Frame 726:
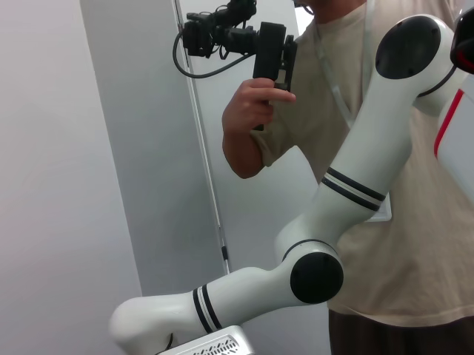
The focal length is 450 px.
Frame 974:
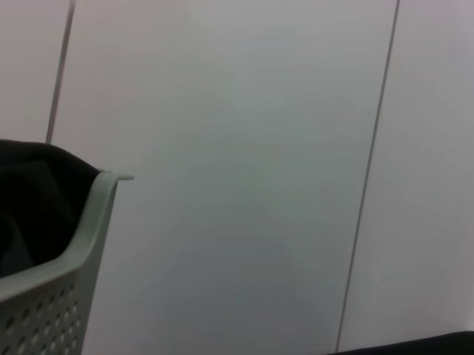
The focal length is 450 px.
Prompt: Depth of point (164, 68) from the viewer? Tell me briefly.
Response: Around 0.427 m.

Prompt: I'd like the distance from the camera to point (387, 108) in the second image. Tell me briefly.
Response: 0.599 m or so.

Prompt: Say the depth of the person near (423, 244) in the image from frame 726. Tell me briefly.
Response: I'd estimate 0.728 m.

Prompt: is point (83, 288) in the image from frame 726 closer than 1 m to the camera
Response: yes

